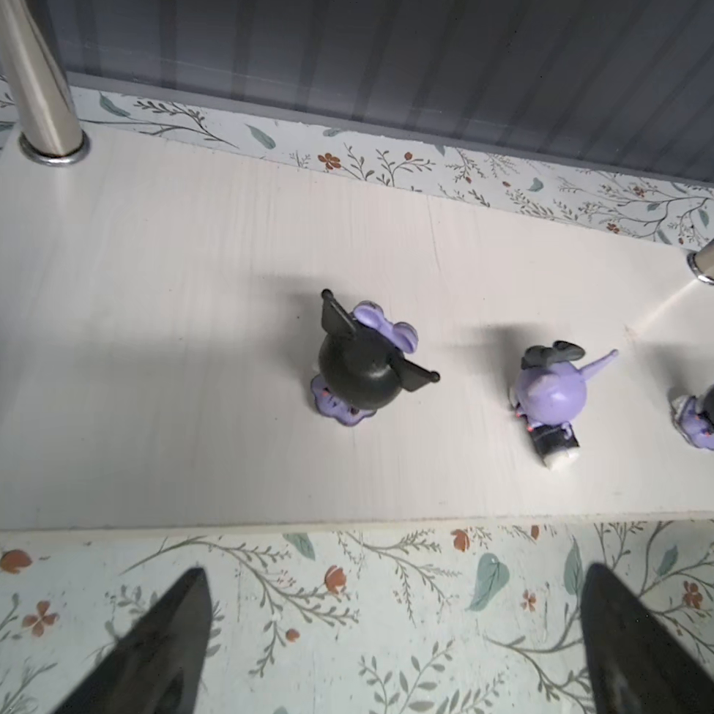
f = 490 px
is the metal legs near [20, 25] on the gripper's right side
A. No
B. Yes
A. No
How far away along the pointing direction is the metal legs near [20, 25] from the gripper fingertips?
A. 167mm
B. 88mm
A. 167mm
